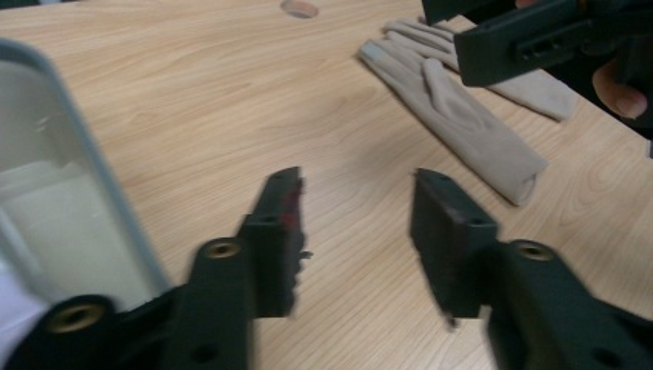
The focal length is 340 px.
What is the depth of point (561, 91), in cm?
41.8
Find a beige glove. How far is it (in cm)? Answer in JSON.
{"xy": [488, 147], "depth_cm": 32.3}
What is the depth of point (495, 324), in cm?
6.9
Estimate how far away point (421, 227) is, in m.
0.094
